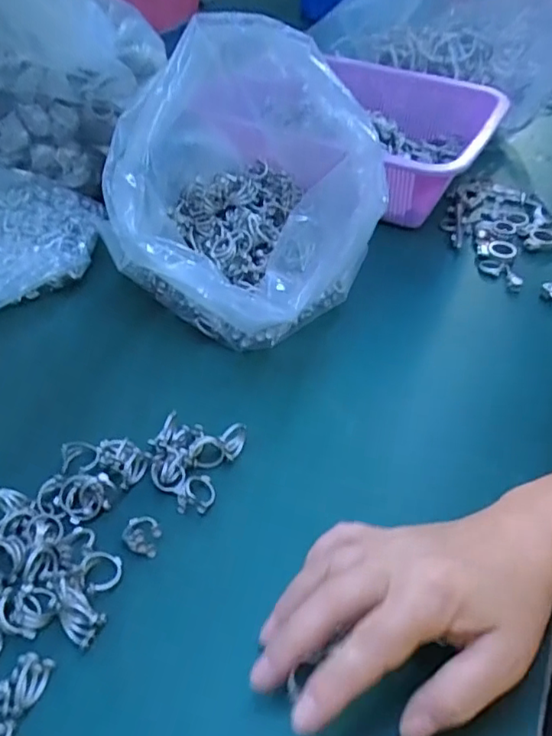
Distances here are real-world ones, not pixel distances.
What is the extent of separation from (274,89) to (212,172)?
0.274 ft

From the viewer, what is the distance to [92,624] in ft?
0.96

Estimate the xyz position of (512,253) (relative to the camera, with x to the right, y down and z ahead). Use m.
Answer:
(0.217, -0.105, 0.532)

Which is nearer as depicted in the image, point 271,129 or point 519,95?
point 271,129

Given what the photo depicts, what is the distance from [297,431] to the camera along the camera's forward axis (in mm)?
467

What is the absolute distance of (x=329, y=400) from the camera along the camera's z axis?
48.1cm

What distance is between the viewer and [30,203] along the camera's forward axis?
0.52 m

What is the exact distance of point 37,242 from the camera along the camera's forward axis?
49.4cm

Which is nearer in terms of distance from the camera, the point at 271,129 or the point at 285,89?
the point at 285,89

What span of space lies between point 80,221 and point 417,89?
0.40 metres

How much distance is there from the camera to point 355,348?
50.1cm

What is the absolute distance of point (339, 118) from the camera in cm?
42.3

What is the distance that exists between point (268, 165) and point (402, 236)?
0.15 metres

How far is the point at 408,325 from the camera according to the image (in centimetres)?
51.3

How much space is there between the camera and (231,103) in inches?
19.04

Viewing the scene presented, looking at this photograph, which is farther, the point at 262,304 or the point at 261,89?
the point at 261,89

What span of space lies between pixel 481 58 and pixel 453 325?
0.34 meters

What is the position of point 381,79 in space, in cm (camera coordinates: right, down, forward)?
(11.8, -32.0, 64.8)

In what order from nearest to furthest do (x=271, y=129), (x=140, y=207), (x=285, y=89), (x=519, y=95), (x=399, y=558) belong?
(x=399, y=558) → (x=140, y=207) → (x=285, y=89) → (x=271, y=129) → (x=519, y=95)

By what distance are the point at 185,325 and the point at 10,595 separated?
23.3cm

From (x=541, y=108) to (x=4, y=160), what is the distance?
599 mm

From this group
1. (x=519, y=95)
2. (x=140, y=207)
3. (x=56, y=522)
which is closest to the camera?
(x=56, y=522)

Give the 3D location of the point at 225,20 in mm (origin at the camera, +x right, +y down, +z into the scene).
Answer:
(-35, -242, 406)
